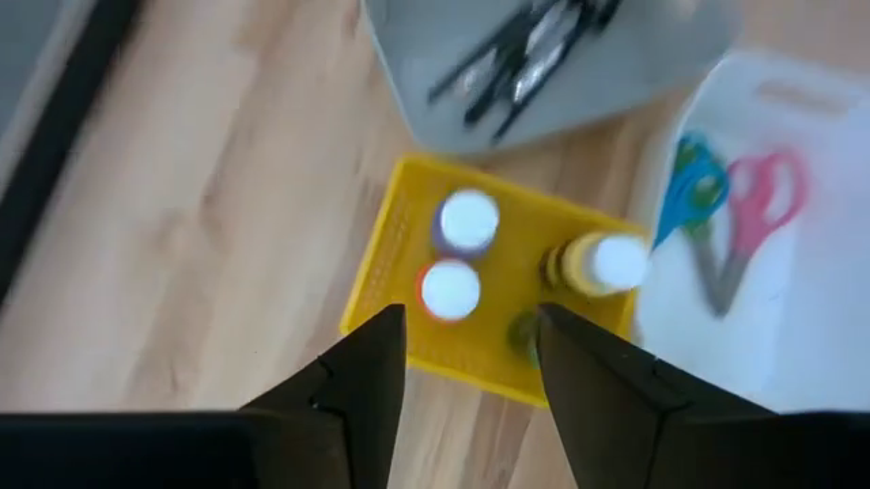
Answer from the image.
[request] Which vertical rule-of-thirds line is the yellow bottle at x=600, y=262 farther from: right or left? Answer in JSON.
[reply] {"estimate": "left"}
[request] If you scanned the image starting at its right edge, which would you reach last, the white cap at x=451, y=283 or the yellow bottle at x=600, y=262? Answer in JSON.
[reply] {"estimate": "the white cap"}
